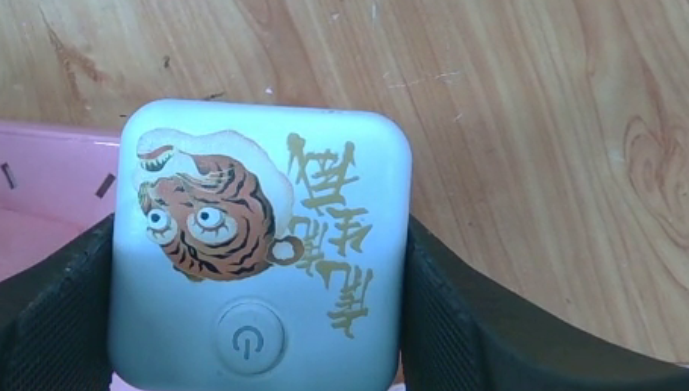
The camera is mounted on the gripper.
* **true distance the white plug located at 256,240 to pixel 662,341:** 0.164 m.
* **depth to the white plug located at 256,240:** 0.121 m.
* **more distant of pixel 662,341 / pixel 452,364:** Pixel 662,341.
* **pixel 64,90 observed depth:** 0.202 m.
